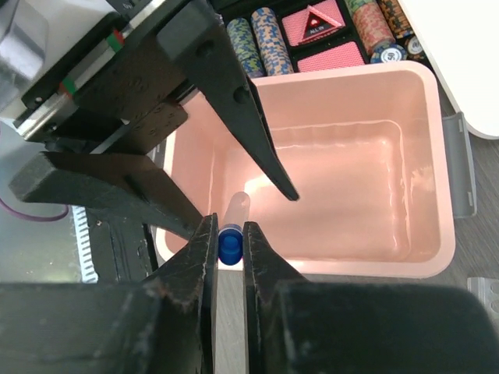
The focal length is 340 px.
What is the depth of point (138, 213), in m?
0.172
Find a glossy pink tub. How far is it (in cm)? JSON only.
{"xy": [355, 116], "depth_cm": 43.0}
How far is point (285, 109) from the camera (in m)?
0.428
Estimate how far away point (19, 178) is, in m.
0.129
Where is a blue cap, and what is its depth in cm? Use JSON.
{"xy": [231, 251], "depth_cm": 12.8}
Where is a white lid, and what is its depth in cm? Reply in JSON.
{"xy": [493, 43], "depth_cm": 43.4}
